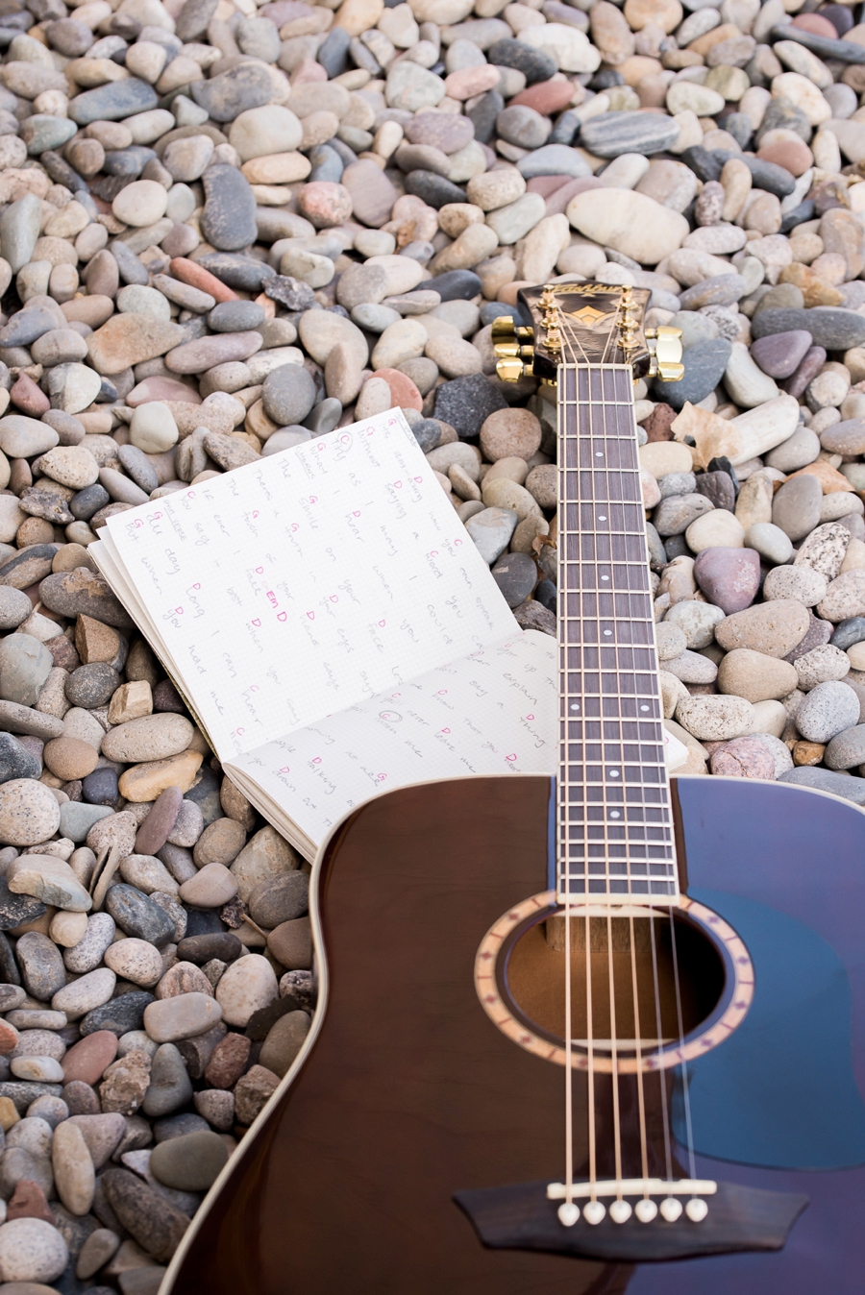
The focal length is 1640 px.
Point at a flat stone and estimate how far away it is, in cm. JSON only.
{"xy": [765, 627], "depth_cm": 105.1}
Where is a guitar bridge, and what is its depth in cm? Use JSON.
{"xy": [632, 1235], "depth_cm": 66.7}
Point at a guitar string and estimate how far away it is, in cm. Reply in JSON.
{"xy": [587, 919], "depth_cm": 76.4}
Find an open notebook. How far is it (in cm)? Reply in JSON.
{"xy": [333, 627], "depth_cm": 101.7}
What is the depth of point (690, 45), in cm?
153.0
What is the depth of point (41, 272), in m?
1.203
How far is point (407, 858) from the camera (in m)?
0.787
